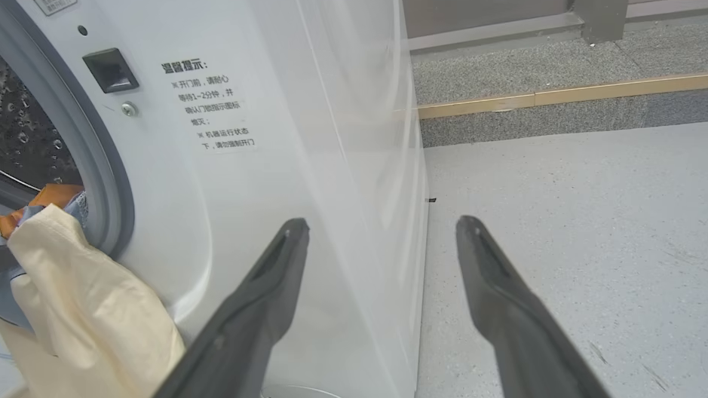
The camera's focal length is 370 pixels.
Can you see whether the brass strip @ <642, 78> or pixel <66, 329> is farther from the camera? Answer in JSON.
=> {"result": "brass strip @ <642, 78>"}
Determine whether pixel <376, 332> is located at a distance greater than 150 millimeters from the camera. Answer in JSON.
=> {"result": true}
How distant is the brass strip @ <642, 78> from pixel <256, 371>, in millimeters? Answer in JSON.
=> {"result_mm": 968}
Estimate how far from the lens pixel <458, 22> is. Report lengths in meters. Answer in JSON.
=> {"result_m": 1.037}
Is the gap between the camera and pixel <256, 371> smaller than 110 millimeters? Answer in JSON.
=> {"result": true}
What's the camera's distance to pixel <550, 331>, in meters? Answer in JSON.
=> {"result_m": 0.068}
